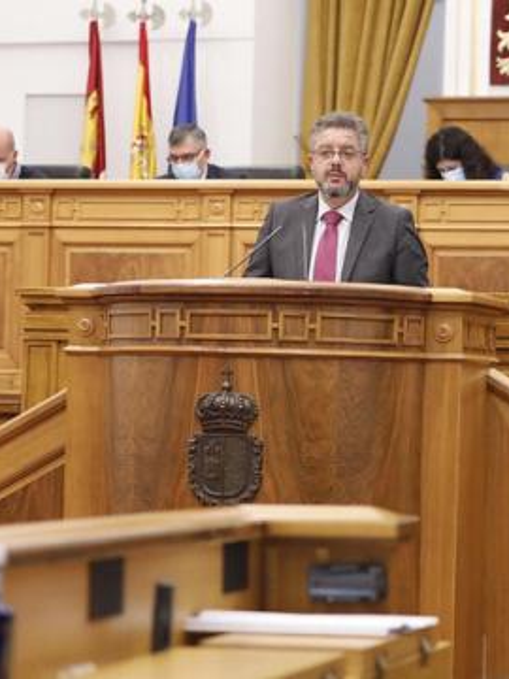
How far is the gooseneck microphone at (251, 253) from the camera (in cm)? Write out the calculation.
Edge pixels: (226, 277), (280, 226)
Actual span parallel to the image plane ≈ 23.1 cm
Span in the image = √((280 - 226)² + (277 - 226)²) = 74 px
Focal length ≈ 2090 px
Depth = focal length · actual span / span in the image = 2090 · 23.1 / 74 = 652.4 cm
